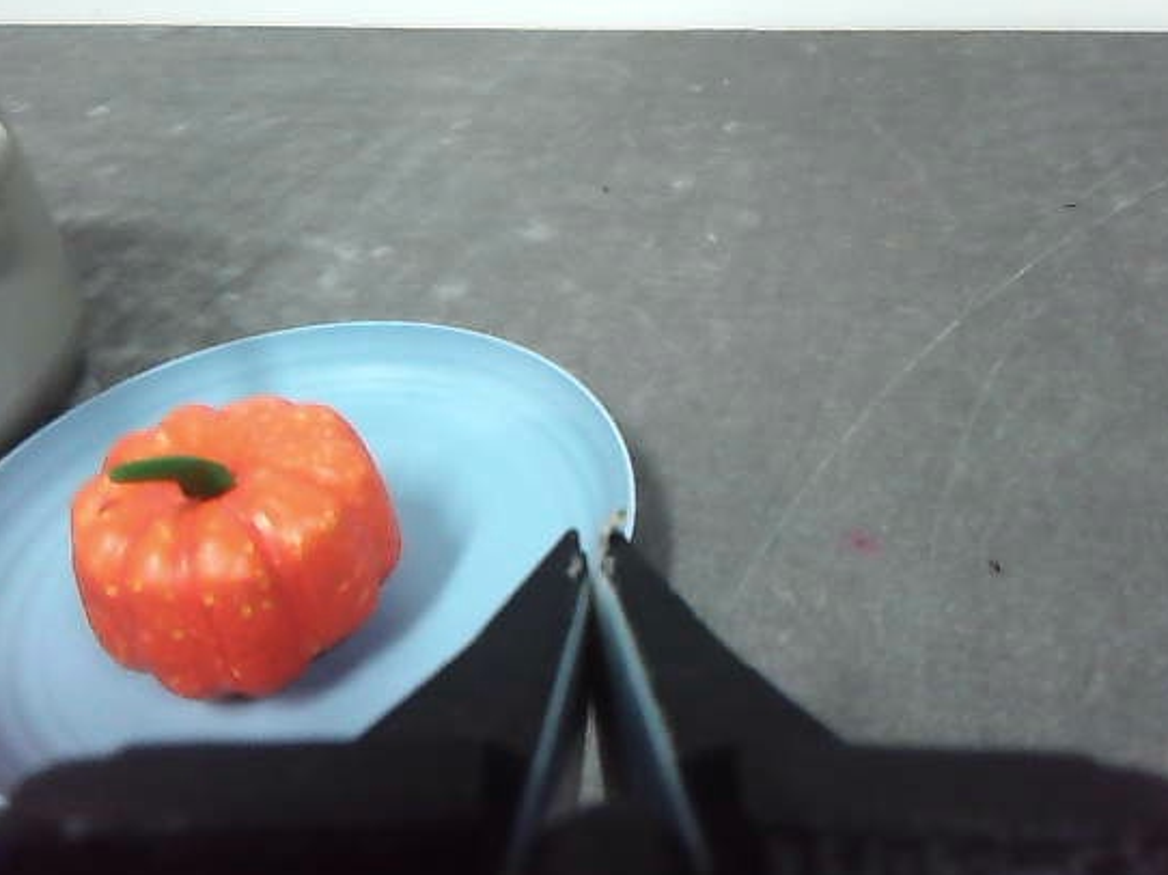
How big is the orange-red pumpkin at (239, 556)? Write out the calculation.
Actual size ≈ 7.8 cm
Edge pixels: (164, 419), (302, 670)
Size in the image = √((302 − 164)² + (670 − 419)²) = 286 px
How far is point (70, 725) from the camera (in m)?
0.25
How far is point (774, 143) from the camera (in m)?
0.54
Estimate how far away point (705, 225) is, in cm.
46.5
